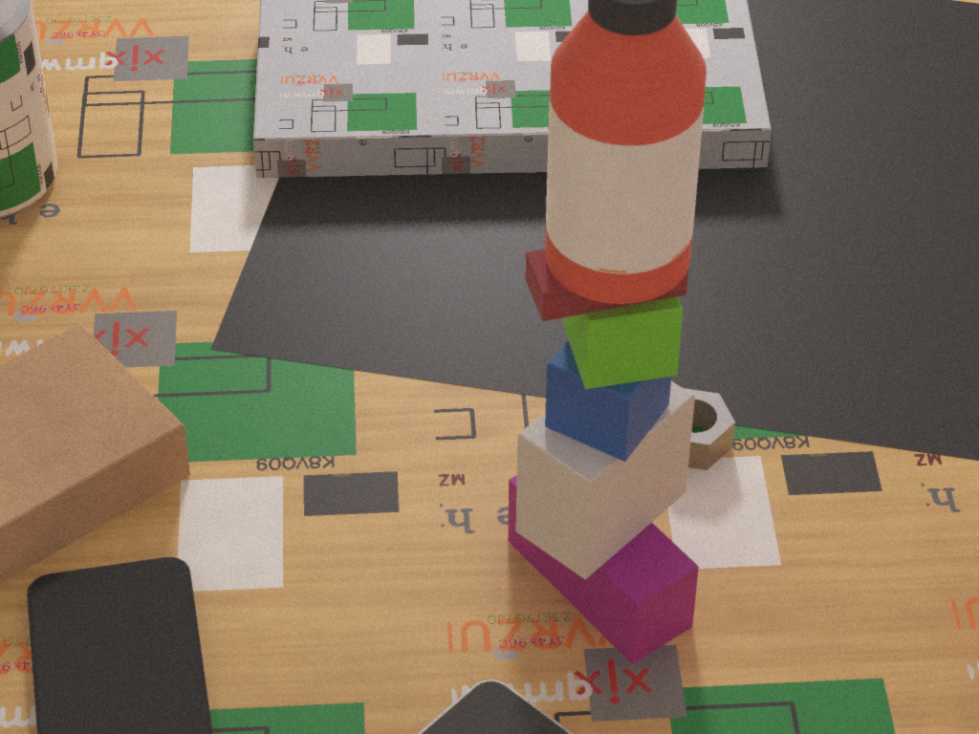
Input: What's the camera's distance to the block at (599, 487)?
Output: 36.8 in
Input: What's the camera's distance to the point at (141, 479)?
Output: 40.9 in
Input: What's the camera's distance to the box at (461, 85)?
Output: 47.8 in
